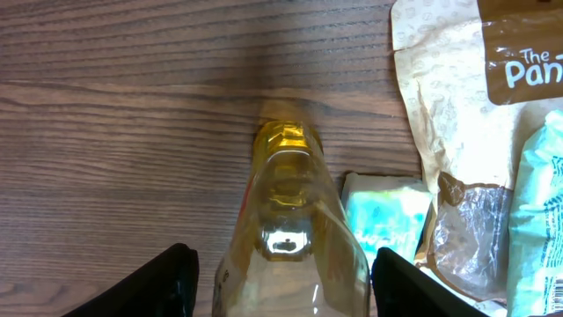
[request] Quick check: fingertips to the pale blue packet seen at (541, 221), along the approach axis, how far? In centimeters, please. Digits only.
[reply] 4.9
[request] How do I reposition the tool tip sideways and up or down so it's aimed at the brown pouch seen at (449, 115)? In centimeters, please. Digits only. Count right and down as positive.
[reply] (+9.2, -2.5)
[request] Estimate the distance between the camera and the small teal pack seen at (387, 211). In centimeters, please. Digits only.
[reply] 17.4
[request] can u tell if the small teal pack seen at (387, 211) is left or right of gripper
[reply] right
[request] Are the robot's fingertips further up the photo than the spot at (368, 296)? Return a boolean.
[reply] true
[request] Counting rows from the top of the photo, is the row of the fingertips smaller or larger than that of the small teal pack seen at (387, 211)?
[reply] larger
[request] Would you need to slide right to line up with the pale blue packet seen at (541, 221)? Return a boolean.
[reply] true
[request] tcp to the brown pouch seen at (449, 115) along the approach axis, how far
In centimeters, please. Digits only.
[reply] 8.0
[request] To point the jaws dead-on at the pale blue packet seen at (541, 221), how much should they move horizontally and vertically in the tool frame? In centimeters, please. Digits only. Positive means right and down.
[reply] (+13.8, +2.3)
